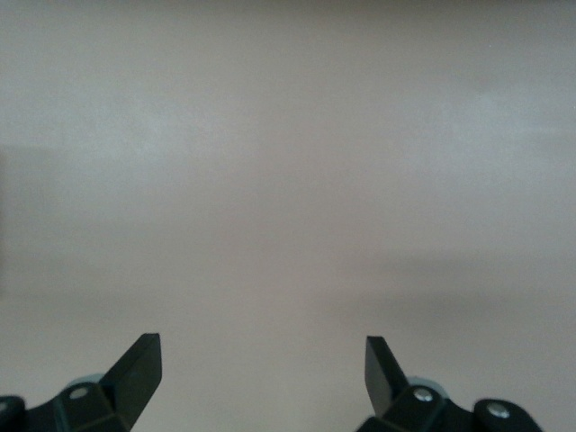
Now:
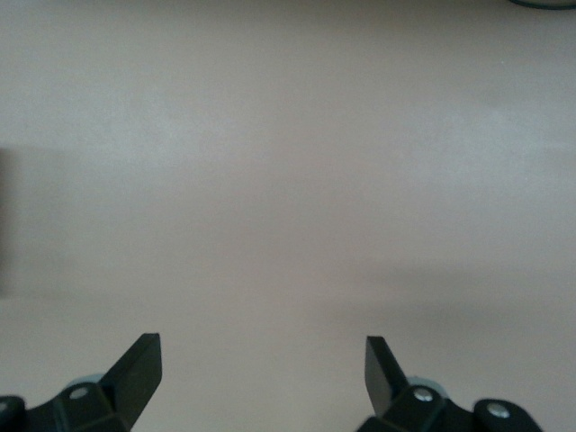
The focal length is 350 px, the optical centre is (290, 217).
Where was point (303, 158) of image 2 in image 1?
[290, 150]
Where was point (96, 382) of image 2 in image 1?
on the gripper
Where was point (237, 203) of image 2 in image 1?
[225, 198]
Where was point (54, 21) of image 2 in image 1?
[31, 16]
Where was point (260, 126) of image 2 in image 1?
[246, 119]
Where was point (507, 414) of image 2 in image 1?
on the gripper
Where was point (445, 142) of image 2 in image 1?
[434, 130]
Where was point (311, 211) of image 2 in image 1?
[300, 204]
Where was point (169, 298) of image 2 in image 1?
[161, 295]
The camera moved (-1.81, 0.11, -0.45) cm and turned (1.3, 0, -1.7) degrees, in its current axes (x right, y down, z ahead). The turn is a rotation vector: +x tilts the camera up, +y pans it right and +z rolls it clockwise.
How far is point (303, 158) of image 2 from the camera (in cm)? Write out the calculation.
Match in image 1: (290, 150)
Lens distortion: small
With the camera's turn undone = (290, 150) rotated by (-1.3, 0, 1.7) degrees = (292, 158)
Shift in x = 292 - 303 = -11 px
Pixels from centre = 292 - 290 = 2 px
Depth = (focal length × move right - pixels from centre × move ahead) / shift = (350 × (-1.81) - 2 × (-0.45)) / (-11) = (-633.5 - (-0.9)) / (-11) = -632.6 / (-11) = 57.5 cm
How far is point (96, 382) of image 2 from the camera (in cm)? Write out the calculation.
Match in image 1: it moves with the camera, so can't triangulate
Depth by eye ≈ 11.3 cm
